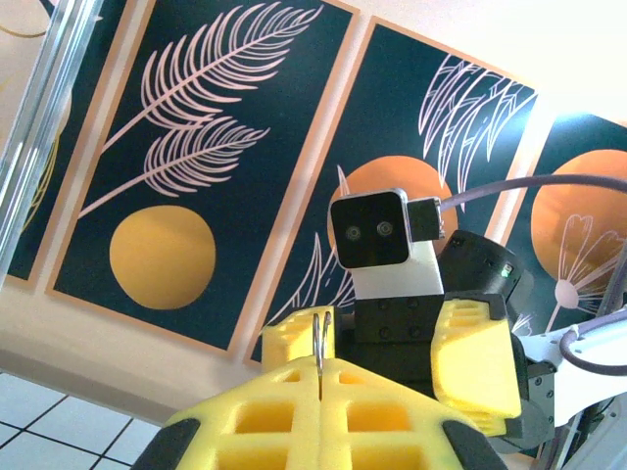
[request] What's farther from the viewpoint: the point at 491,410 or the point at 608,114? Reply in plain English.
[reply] Of the point at 491,410 and the point at 608,114, the one with the larger depth is the point at 608,114.
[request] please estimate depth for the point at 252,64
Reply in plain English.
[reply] The point at 252,64 lies at roughly 64cm from the camera.
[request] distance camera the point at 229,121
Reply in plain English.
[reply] The point at 229,121 is at a depth of 64cm.
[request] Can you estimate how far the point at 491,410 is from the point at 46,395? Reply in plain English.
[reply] The vector from the point at 46,395 to the point at 491,410 has a length of 63cm.
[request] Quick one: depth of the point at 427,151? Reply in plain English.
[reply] In this image, the depth of the point at 427,151 is roughly 66cm.
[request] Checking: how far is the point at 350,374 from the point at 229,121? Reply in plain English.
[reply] Taking depth into account, the point at 350,374 and the point at 229,121 are 62cm apart.
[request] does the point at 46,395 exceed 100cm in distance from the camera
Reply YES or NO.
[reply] NO
